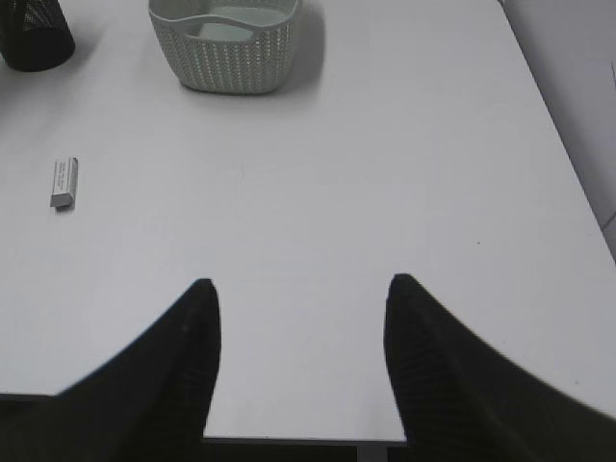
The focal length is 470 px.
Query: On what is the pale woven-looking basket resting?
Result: On the white table
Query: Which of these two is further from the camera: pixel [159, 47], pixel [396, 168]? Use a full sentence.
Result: In this photo, of pixel [159, 47] and pixel [396, 168], the more distant one is pixel [159, 47].
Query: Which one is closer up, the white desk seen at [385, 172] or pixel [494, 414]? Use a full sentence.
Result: Between the white desk seen at [385, 172] and pixel [494, 414], the lens is nearest to pixel [494, 414].
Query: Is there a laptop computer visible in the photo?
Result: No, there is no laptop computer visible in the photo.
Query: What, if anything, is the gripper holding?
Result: The gripper is not holding anything.
